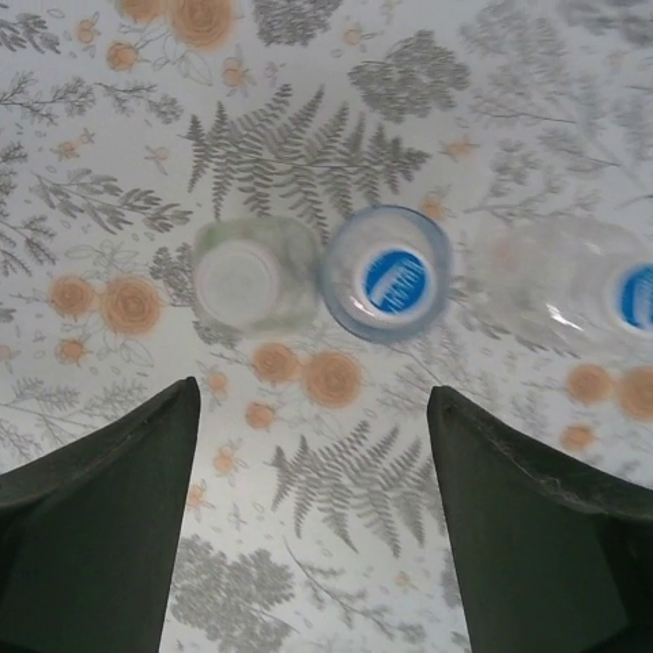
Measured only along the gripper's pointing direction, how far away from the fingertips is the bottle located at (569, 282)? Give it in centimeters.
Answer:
17.1
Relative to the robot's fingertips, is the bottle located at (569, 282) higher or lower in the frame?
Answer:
higher
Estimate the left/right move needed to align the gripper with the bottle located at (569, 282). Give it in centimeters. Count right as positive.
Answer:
+16.8
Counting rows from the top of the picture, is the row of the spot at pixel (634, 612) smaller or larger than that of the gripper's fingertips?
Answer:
larger
